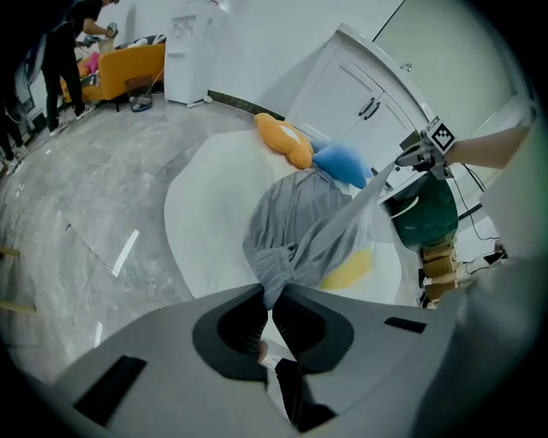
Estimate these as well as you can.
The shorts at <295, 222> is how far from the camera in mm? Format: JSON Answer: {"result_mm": 283}
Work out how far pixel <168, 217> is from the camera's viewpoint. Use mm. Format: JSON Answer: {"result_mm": 211}
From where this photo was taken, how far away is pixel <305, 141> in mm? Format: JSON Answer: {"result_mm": 513}
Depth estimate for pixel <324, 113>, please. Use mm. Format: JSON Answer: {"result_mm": 522}
